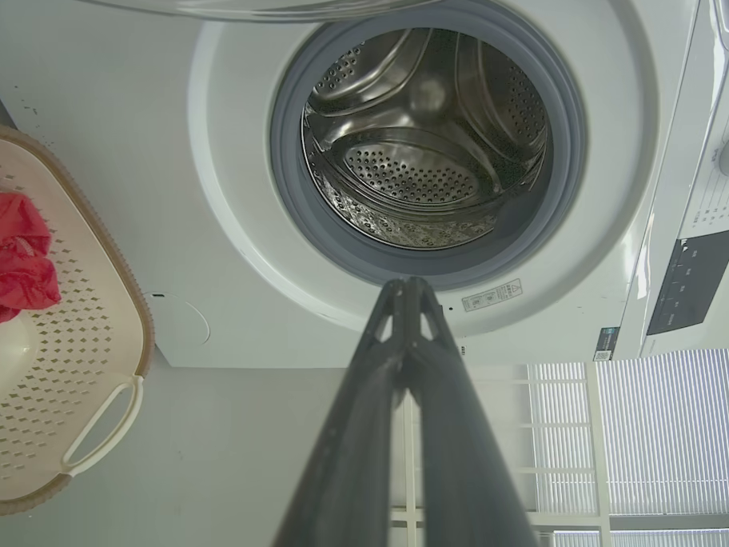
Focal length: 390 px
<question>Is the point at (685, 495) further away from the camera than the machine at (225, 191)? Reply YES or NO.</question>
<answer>YES</answer>
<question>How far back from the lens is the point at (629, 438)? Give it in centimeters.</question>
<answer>About 174.3 cm from the camera.</answer>
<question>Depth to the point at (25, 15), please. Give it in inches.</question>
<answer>15.7 in.</answer>
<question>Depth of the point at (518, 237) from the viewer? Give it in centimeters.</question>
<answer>46.3 cm from the camera.</answer>
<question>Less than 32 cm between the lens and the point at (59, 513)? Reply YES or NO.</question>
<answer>NO</answer>
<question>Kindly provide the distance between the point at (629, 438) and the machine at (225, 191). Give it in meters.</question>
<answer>Looks like 2.100 m.</answer>
